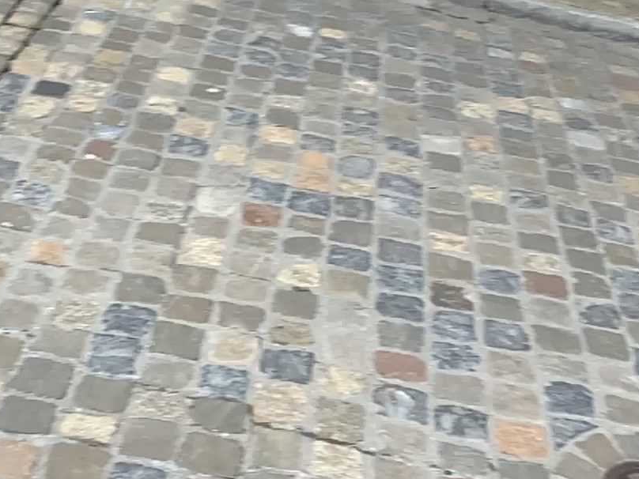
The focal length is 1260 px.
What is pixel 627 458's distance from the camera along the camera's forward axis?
7.32 ft

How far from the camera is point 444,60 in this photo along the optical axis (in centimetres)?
382

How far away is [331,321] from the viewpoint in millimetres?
2462

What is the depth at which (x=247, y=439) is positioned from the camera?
211 centimetres

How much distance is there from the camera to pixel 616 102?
376 centimetres

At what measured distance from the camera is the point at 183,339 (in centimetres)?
233

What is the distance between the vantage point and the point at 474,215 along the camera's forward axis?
2962 millimetres

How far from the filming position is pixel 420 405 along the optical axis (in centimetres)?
227

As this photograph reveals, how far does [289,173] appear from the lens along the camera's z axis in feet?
9.81
